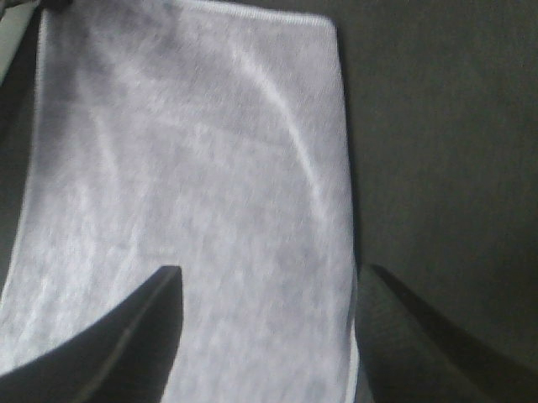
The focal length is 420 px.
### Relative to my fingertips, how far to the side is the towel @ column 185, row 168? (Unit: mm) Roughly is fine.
left: 62 mm

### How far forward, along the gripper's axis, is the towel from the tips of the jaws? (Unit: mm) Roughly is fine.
219 mm

